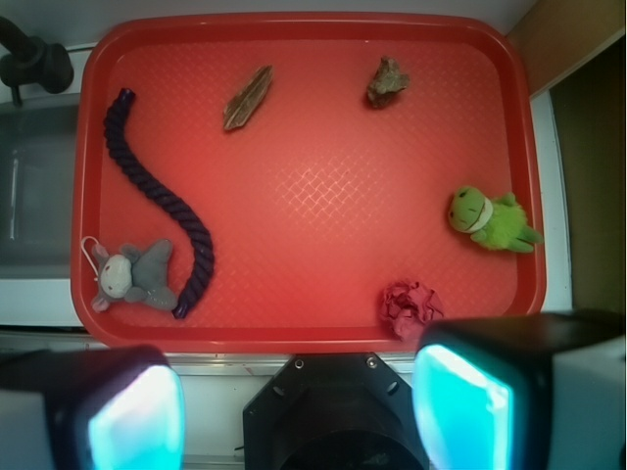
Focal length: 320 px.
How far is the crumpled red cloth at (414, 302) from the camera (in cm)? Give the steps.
True span ~ 4.7 cm
Endpoints: (389, 326), (429, 288)
Span in pixels = sqrt((429 - 389)**2 + (326 - 288)**2) = 55 px
Depth = focal length * true span / span in pixels = 320 * 4.7 / 55 = 27.3 cm
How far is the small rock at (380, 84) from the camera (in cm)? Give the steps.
True span ~ 3.5 cm
Endpoints: (367, 97), (399, 68)
Span in pixels = sqrt((399 - 367)**2 + (97 - 68)**2) = 43 px
Depth = focal length * true span / span in pixels = 320 * 3.5 / 43 = 26.0 cm
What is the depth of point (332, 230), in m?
0.285
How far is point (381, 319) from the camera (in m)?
0.277
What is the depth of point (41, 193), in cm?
29.4
